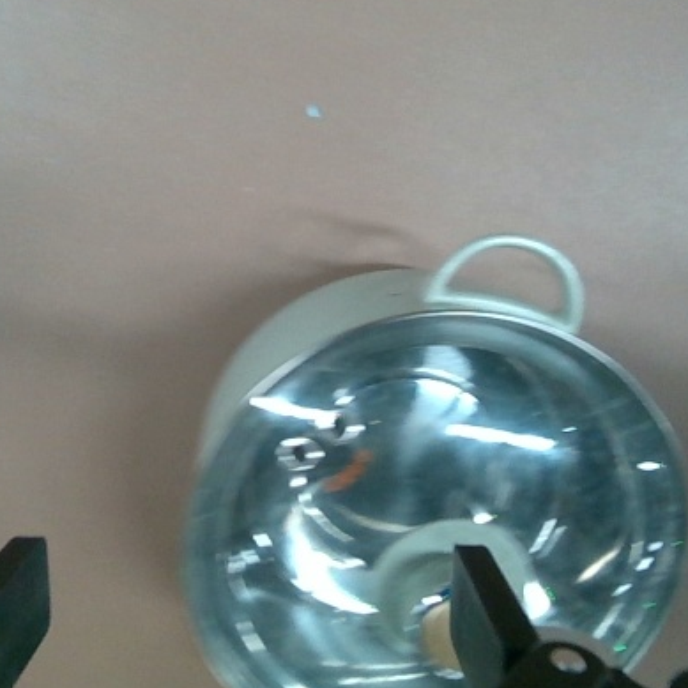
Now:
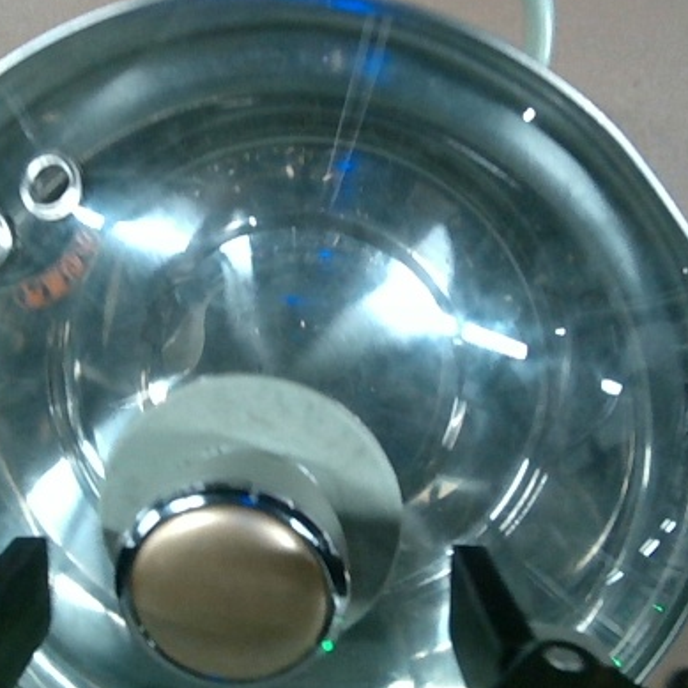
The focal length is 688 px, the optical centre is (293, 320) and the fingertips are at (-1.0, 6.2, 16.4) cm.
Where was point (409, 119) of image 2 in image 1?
[492, 347]
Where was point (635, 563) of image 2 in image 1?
[634, 577]
